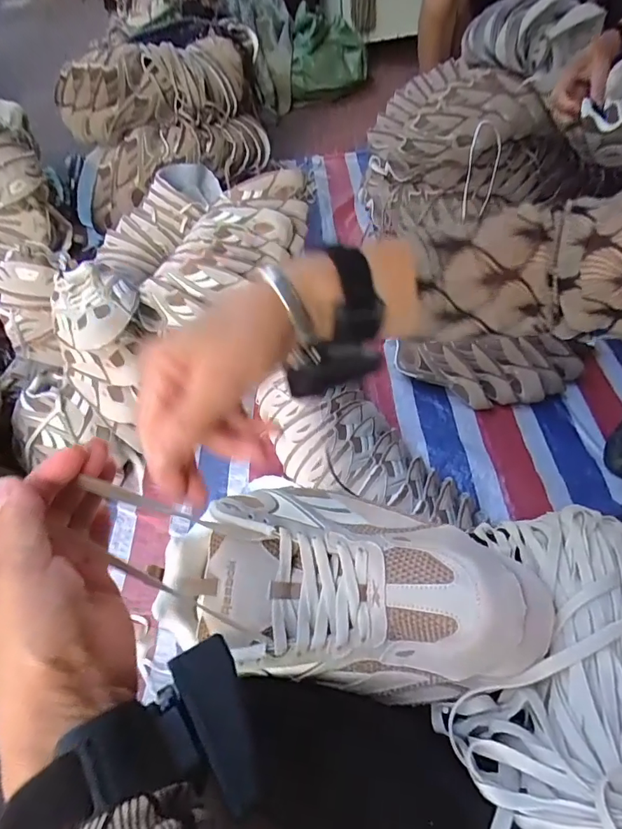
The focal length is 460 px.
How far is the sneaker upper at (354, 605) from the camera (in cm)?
32.8
